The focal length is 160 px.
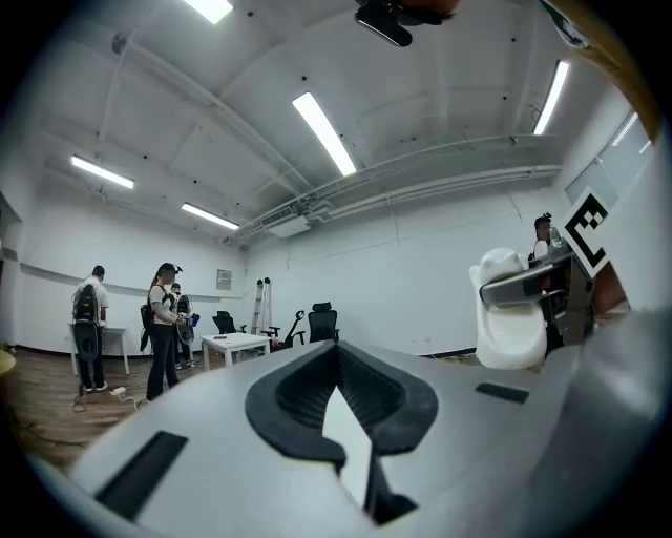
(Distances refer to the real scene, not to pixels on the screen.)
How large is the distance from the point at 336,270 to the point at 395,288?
1263 mm

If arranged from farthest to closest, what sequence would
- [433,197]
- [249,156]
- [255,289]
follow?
[255,289], [433,197], [249,156]

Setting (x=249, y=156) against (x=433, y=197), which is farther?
(x=433, y=197)

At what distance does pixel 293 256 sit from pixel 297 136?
8.766 feet

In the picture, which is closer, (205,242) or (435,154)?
(435,154)

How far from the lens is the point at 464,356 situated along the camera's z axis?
197.4 cm

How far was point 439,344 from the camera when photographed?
7.462 ft

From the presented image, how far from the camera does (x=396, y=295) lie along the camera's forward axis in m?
2.770

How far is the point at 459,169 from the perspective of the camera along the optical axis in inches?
98.54

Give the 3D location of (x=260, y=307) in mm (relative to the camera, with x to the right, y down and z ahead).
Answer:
(-1953, 1078, 3839)

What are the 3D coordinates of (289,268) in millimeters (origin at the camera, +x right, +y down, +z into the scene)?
(-1185, 63, 3927)

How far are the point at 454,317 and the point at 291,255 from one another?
3.771 meters

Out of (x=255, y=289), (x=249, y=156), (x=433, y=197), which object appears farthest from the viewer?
(x=255, y=289)

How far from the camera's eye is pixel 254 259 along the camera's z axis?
460.0cm

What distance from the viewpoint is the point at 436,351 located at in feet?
7.438

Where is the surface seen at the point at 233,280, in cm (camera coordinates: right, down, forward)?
(-306.8, 42.2, 427.6)

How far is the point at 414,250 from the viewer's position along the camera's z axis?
2805mm

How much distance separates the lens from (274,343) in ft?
8.742

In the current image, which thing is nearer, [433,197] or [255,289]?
[433,197]

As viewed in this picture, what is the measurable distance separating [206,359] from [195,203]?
3.291 m

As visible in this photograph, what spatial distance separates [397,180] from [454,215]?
53.58 inches

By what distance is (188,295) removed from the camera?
3.056 meters

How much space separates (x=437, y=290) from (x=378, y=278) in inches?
42.84
